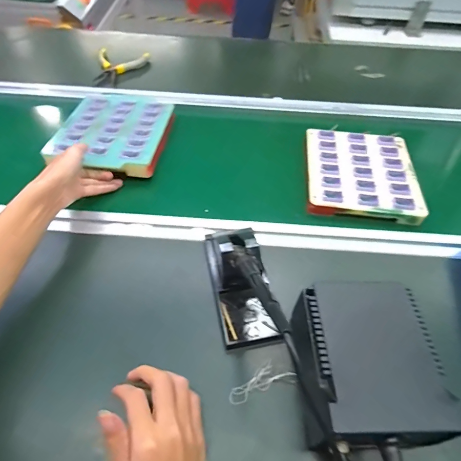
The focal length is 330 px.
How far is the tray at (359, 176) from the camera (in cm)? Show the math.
Opposite edges: (306, 207), (427, 208)
True span ≈ 20.8 cm
Span in the image = √((427 - 306)² + (208 - 207)²) = 121 px
Depth = focal length · true span / span in the image = 330 · 20.8 / 121 = 56.7 cm
